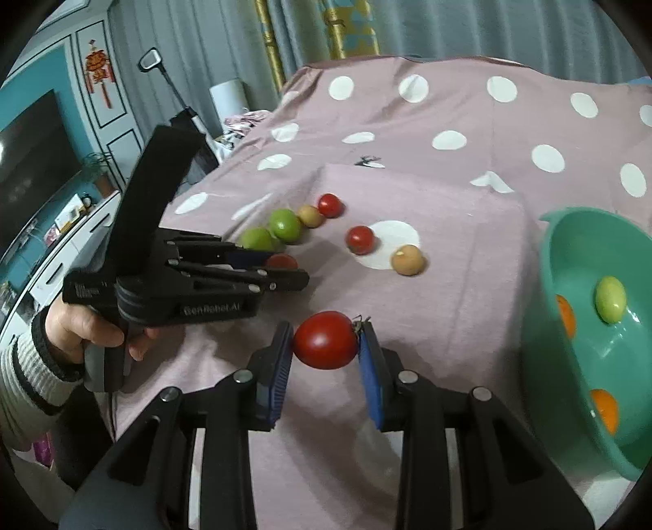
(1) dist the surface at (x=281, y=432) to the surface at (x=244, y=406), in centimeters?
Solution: roughly 6.0 cm
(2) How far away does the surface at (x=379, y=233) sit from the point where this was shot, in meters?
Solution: roughly 0.258 m
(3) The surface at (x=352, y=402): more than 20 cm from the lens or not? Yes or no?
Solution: no
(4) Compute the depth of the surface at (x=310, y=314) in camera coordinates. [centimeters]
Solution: roughly 20.1 cm
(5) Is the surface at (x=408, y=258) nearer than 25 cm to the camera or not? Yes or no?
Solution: yes
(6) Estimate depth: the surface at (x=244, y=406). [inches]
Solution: roughly 2.7 in
